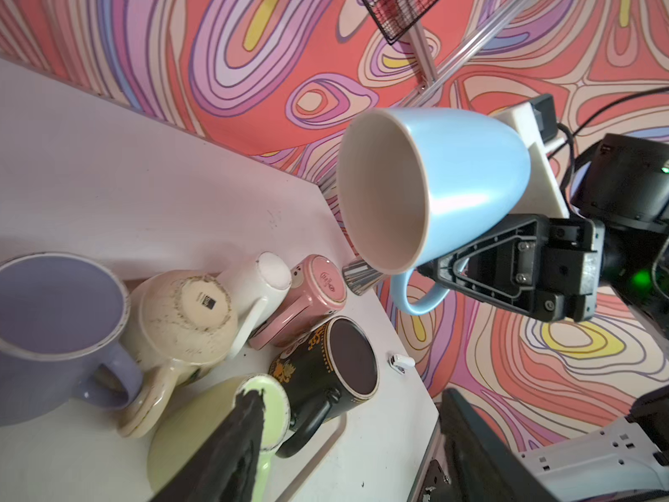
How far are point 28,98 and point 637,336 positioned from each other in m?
1.065

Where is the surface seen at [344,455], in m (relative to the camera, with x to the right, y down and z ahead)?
(0.015, 0.277, 0.411)

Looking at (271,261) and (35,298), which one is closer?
(35,298)

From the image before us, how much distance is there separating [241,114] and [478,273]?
583mm

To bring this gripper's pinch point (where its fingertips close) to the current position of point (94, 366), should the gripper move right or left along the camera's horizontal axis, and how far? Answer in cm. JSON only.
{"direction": "left", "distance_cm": 16.9}

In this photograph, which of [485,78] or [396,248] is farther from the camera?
[485,78]

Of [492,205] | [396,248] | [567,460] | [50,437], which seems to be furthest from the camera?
[567,460]

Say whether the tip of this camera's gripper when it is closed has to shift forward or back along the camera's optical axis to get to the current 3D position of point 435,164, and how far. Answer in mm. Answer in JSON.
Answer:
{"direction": "forward", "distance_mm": 24}

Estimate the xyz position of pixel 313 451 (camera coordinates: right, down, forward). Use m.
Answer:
(-0.027, 0.245, 0.374)

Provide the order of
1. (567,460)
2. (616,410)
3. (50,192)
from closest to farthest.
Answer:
(50,192)
(567,460)
(616,410)

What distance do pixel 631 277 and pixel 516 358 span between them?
1.713 ft

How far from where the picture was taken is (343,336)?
364mm

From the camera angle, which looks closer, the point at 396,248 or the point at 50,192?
the point at 396,248

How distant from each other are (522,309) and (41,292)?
1.038ft

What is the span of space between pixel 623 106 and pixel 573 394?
606 mm

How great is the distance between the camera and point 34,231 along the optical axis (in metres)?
0.284

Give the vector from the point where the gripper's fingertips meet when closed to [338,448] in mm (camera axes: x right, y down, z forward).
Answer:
(2, 218, 317)

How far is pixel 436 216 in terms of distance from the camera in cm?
12.3

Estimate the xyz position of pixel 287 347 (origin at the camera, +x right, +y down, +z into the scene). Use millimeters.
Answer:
(-71, 135, 433)

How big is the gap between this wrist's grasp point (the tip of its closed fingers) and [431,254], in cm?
8.0

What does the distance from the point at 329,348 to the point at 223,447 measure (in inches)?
10.54

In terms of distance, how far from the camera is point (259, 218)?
57.2 cm

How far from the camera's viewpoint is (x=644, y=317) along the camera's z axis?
9.31 inches

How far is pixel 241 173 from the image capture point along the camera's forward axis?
607 millimetres

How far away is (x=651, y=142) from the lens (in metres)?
0.187

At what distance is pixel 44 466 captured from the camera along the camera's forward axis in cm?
21.2

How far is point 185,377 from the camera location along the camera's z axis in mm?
258
